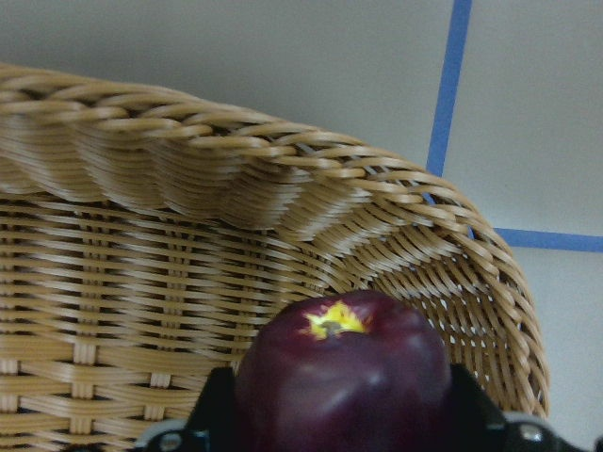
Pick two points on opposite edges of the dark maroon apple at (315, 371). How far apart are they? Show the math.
Actual span: about 6.6 cm
Edges: (238, 371), (449, 371)
Apparent span = 449 - 238 = 211 px
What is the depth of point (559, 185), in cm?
25.2
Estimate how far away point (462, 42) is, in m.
0.22
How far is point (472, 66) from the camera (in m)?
0.23
